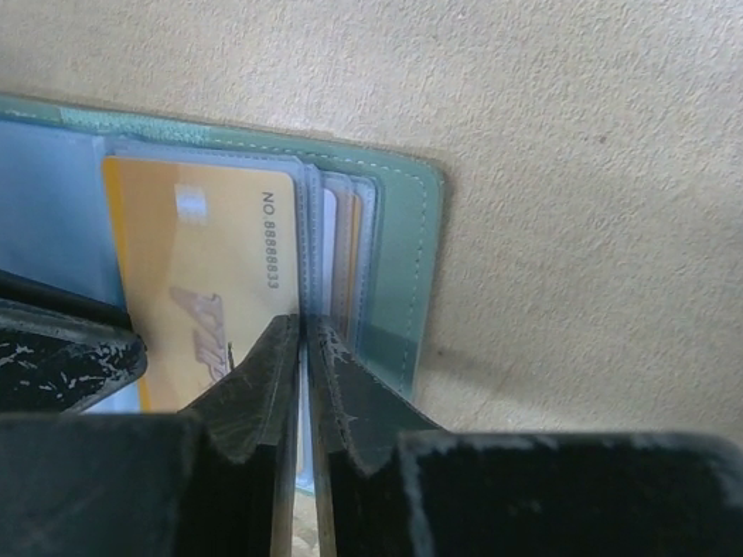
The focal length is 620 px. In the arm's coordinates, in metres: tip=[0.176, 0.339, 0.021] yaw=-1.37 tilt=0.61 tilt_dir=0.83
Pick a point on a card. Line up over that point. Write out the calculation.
Card: pixel (188, 262)
Where the gripper would land: (323, 312)
Offset right in the image ≈ -0.034 m
Offset up in the image ≈ 0.012 m
Image right, in the arm's axes = (cos(yaw), sin(yaw)) = (cos(-1.37), sin(-1.37)) = (0.199, -0.980)
Image up, in the arm's axes = (-sin(yaw), cos(yaw)) = (0.980, 0.199)
Move = offset right · image right + offset up · image up = -0.034 · (0.199, -0.980) + 0.012 · (0.980, 0.199) = (0.005, 0.036) m
New position = tip + move = (0.176, 0.339) + (0.005, 0.036) = (0.181, 0.375) m
Length of the move = √(0.005² + 0.036²) = 0.036 m
Lined up before the move (within 0.02 m)? 0.036 ≥ 0.02, so no
